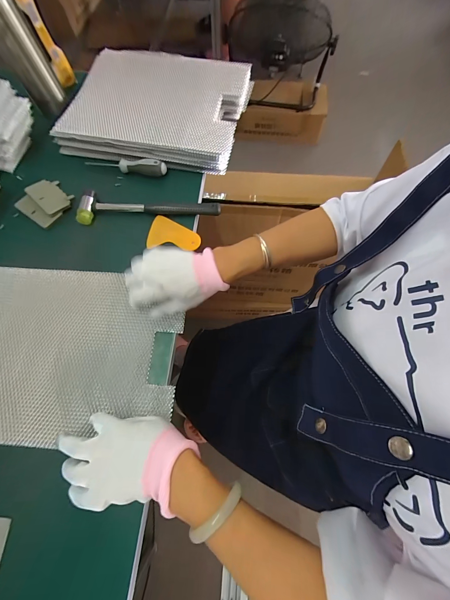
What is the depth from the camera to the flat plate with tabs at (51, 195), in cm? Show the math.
Edges: (36, 182), (64, 209)
Physical size across the view: about 7.0 cm
Size in the image = sqrt((64 - 36)^2 + (209 - 182)^2) = 39 px
Focal length: about 260 px
Distance from the camera = focal length * physical size / size in the image = 260 * 7.0 / 39 = 46.7 cm
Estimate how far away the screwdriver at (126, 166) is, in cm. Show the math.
Edges: (85, 162), (167, 170)
Physical size across the view: about 15.4 cm
Size in the image = sqrt((167 - 85)^2 + (170 - 162)^2) = 82 px
Distance from the camera = focal length * physical size / size in the image = 260 * 15.4 / 82 = 48.8 cm
